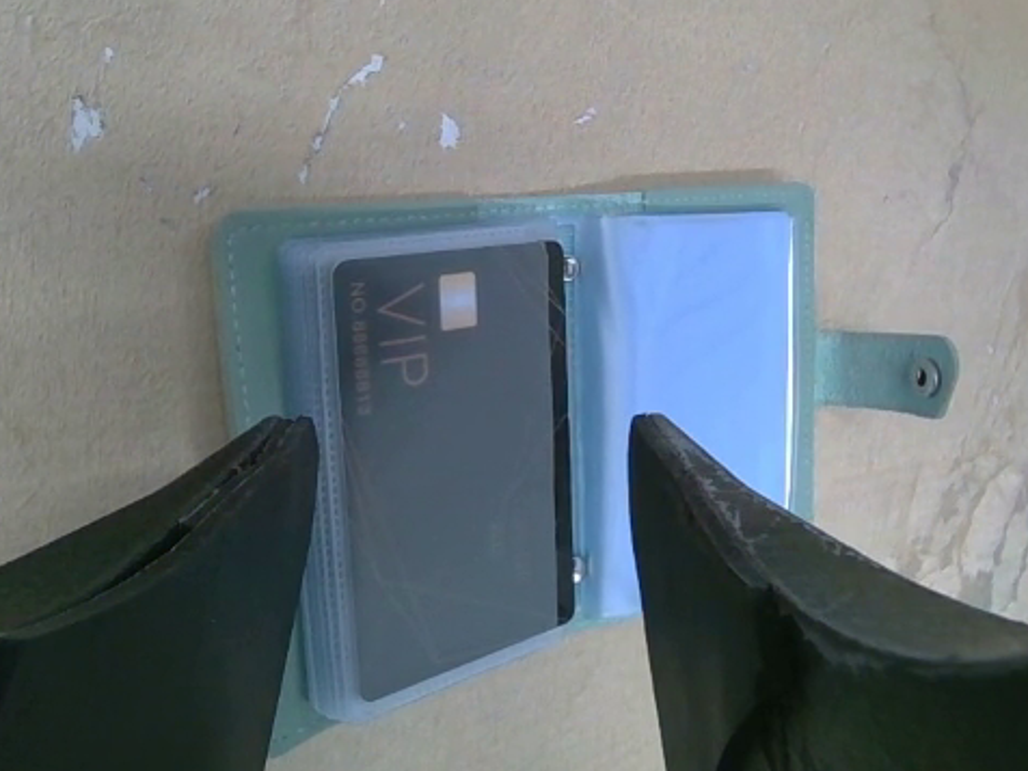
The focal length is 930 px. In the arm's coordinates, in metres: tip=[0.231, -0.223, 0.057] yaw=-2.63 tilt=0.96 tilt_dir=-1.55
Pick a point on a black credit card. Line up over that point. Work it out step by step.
Black credit card: pixel (448, 316)
Where the gripper would land: (379, 410)
Error right in the image: about 0.014 m
Error up in the image: about 0.017 m
Image right, in the arm's axes = (cos(yaw), sin(yaw)) = (cos(-2.63), sin(-2.63)) = (-0.872, -0.490)
Image up, in the arm's axes = (-sin(yaw), cos(yaw)) = (0.490, -0.872)
Move = error right * image right + error up * image up = 0.014 * (-0.872, -0.490) + 0.017 * (0.490, -0.872) = (-0.004, -0.022) m
Target = tip + move = (0.231, -0.223) + (-0.004, -0.022) = (0.227, -0.245) m
Length of the move = sqrt((-0.004)^2 + (-0.022)^2) = 0.022 m
Lined up before the move (within 0.02 m)? 0.022 >= 0.02, so no
